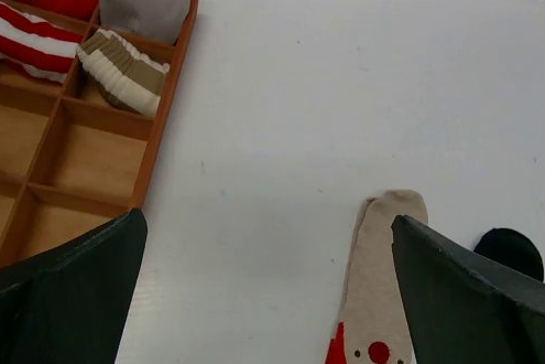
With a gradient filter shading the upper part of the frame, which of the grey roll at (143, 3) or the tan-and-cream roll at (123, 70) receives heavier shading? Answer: the grey roll
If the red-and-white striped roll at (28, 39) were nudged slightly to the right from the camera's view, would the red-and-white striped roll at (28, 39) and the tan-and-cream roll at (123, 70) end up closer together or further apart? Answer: closer together
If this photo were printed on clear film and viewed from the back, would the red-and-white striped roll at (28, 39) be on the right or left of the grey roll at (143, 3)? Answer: right
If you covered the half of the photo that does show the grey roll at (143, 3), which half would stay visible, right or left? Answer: right
